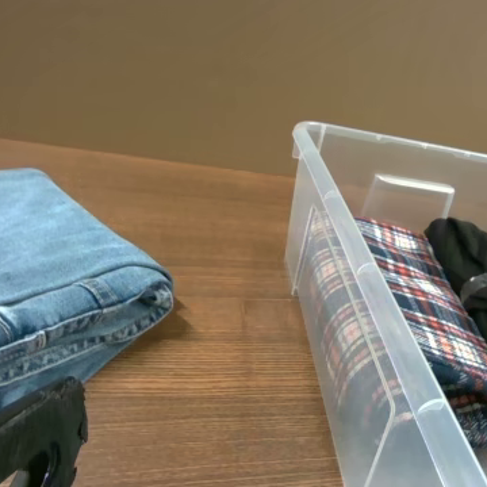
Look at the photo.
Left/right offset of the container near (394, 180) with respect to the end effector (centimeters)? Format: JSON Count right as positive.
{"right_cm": 9.3}
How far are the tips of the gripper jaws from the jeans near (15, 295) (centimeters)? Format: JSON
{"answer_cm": 24.1}
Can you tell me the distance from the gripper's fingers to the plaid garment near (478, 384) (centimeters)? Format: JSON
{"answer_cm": 22.7}
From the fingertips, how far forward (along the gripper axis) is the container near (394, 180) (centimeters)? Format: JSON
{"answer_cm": 35.5}
